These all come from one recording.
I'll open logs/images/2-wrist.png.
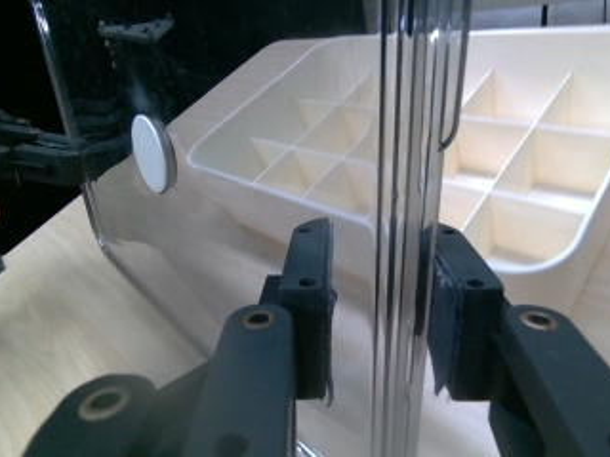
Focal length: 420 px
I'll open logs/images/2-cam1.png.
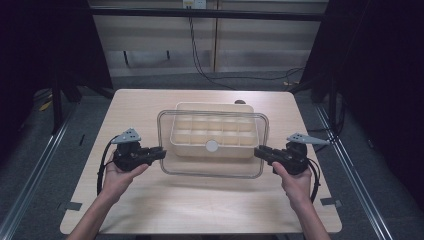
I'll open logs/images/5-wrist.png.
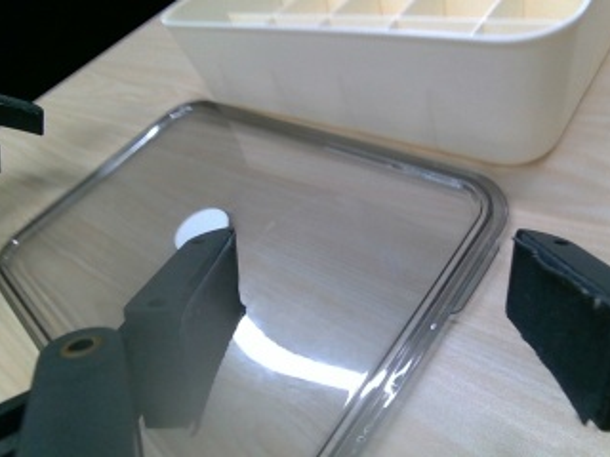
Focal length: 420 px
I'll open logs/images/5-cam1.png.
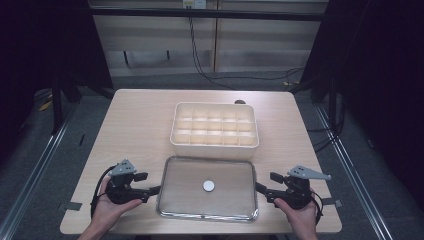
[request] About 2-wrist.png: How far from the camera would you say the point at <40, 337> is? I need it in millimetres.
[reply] Approx. 381 mm
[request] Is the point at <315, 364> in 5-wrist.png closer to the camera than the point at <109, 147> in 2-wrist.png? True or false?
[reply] True
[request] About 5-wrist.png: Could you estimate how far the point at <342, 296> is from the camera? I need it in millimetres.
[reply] Approx. 198 mm
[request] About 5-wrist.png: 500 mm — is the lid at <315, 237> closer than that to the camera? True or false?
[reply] True
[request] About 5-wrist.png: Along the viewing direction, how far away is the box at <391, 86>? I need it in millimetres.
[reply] Approx. 215 mm
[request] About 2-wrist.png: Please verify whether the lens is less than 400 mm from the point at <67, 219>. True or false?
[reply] False
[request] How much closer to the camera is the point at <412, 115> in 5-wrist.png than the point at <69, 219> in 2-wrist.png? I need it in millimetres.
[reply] 305 mm
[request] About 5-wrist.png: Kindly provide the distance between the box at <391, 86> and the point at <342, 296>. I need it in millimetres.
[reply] Approx. 112 mm
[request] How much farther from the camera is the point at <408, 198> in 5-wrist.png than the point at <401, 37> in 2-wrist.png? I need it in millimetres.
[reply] 158 mm
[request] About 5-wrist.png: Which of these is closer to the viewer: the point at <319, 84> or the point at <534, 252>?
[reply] The point at <534, 252>
